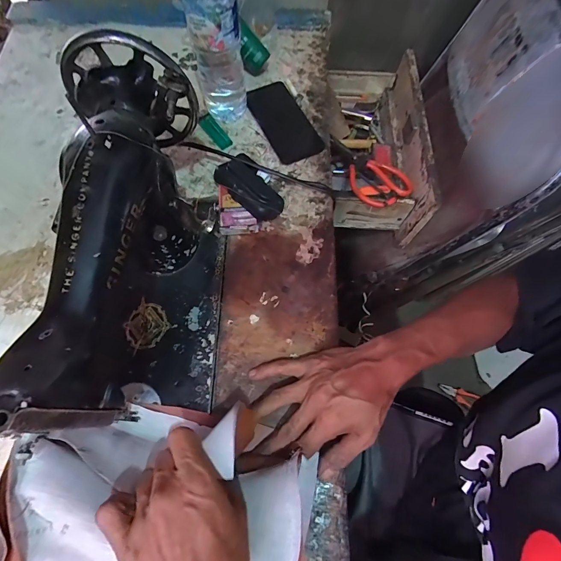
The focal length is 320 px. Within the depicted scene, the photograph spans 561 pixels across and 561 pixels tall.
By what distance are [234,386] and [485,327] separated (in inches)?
11.80

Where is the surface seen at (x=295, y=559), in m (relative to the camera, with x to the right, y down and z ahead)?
(0.012, 0.224, 0.259)

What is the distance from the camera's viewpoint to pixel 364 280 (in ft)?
2.205

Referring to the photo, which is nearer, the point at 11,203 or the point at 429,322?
the point at 429,322

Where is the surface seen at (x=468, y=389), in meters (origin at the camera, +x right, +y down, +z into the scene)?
(0.626, 0.362, 1.072)

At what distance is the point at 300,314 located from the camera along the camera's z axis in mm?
414

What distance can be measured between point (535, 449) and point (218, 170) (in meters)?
0.460

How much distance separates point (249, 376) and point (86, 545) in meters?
0.198

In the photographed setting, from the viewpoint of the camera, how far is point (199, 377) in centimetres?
38.6

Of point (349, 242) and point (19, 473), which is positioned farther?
point (349, 242)

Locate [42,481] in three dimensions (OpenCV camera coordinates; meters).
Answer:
(-0.198, 0.167, 0.268)

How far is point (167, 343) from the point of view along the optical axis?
1.312ft

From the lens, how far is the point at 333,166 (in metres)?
0.639

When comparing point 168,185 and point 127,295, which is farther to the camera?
point 127,295

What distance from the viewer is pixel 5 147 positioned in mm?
491

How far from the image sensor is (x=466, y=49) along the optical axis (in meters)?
0.491

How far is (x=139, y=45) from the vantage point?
0.297 metres

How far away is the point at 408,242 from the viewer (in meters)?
0.621

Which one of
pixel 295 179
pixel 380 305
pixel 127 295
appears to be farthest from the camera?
pixel 380 305

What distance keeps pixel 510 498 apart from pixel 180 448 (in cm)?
28.3

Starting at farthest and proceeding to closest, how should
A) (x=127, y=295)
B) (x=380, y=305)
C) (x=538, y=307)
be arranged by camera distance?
(x=380, y=305) > (x=127, y=295) > (x=538, y=307)

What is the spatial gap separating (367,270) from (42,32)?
76.7 cm

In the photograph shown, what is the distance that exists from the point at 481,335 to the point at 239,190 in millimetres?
351
